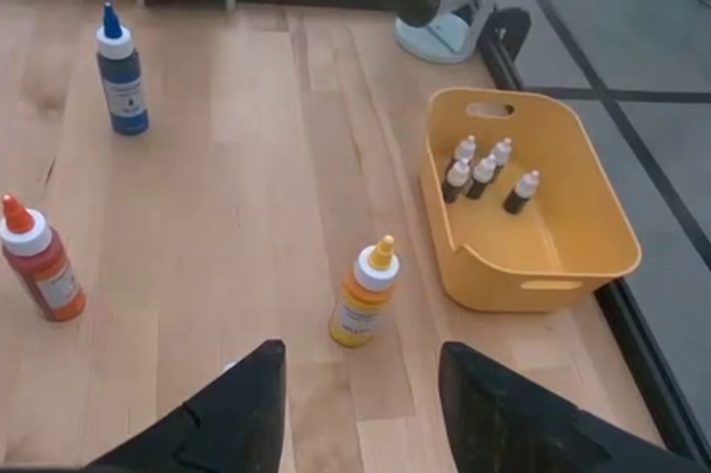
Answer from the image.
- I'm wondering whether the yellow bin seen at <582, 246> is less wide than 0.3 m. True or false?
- true
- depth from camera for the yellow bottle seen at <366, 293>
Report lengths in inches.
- approx. 14 in
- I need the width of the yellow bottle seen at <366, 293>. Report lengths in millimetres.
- approx. 30 mm
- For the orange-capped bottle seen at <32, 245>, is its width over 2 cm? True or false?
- true
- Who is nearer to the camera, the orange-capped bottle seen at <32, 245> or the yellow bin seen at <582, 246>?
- the orange-capped bottle
